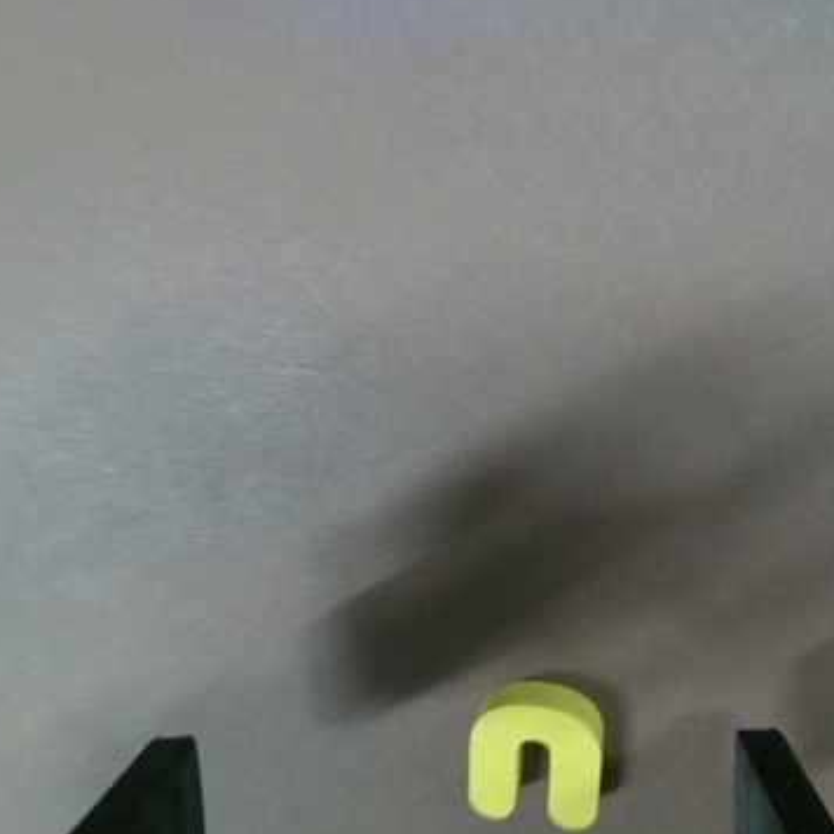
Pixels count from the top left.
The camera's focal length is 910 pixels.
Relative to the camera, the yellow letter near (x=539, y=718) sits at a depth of 16 centimetres.
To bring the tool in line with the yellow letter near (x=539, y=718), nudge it right.
